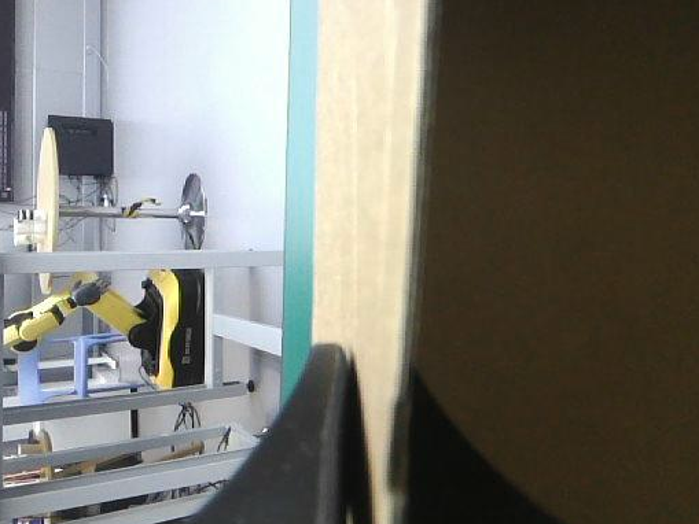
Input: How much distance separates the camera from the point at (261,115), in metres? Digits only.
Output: 2.448
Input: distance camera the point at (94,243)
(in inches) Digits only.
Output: 164.4
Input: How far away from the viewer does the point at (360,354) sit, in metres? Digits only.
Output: 0.101
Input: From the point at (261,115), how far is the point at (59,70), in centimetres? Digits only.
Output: 266.9
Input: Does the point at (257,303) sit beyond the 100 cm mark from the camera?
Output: yes
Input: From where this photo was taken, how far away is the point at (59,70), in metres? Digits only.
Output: 4.462
